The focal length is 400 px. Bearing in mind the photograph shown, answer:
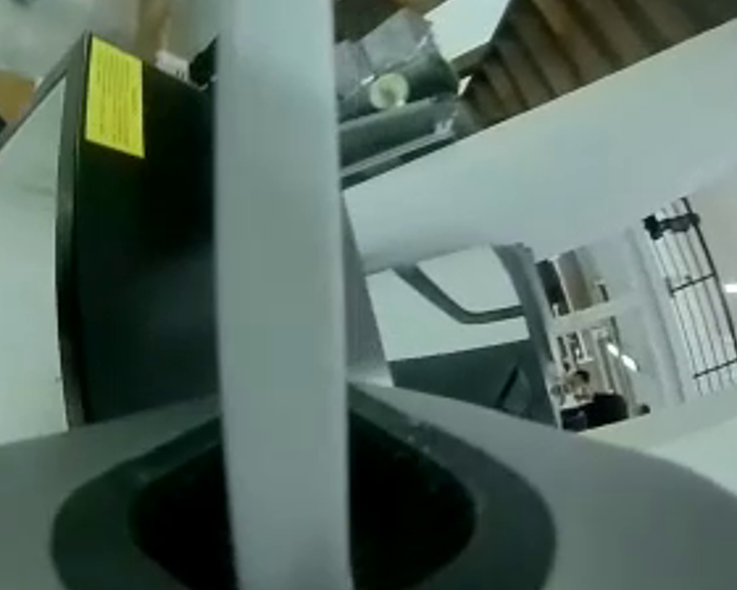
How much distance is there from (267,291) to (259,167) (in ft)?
0.064

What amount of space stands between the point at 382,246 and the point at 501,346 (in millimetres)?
541

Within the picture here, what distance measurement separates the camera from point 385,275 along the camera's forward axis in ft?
5.361

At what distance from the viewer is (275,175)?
5.8 centimetres

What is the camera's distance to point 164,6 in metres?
1.546

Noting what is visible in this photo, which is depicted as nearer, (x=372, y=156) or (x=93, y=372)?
(x=93, y=372)

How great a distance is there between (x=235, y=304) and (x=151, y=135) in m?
0.213

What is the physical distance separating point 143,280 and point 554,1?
2.787 m

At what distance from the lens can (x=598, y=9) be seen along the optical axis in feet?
5.504

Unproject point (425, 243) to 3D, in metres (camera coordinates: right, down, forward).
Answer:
(0.215, -0.188, 1.503)

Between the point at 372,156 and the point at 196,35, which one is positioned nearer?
the point at 372,156

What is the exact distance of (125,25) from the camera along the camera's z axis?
1.592 m

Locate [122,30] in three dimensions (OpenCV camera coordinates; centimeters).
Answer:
(-133.2, -138.2, 157.6)

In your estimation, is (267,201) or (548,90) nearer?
(267,201)

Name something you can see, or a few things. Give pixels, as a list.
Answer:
- shelf [277,25]

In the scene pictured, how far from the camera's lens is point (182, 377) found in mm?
204

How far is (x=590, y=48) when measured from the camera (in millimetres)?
1904

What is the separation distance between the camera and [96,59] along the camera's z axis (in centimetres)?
17.7
